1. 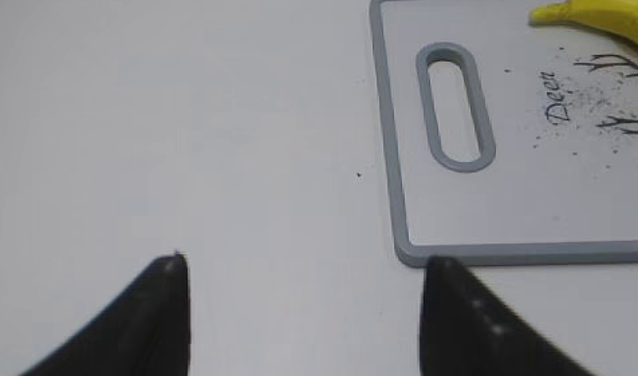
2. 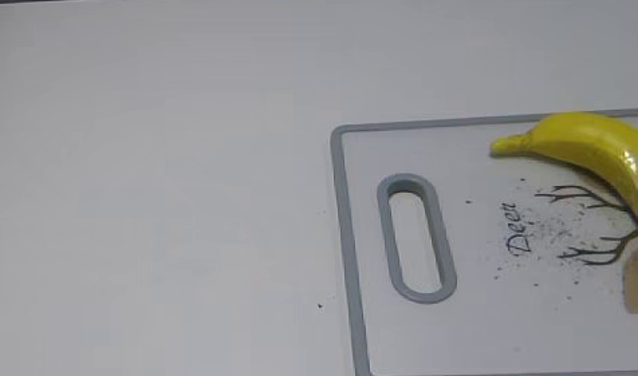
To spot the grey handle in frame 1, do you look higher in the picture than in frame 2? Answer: Yes
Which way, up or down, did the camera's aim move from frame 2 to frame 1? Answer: Down
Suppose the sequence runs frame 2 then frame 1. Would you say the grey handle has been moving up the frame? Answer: Yes
